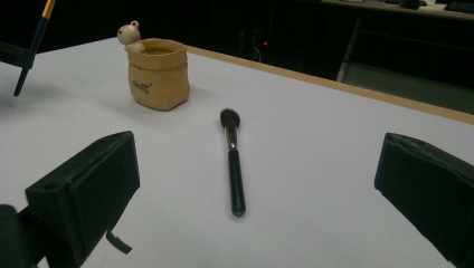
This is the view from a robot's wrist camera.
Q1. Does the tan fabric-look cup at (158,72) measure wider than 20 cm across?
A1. no

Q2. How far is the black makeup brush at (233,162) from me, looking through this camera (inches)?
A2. 9.2 in

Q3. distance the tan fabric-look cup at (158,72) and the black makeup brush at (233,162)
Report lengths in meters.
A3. 0.154 m

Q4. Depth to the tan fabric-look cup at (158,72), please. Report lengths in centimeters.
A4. 29.9 cm

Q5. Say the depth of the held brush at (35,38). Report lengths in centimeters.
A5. 30.6 cm

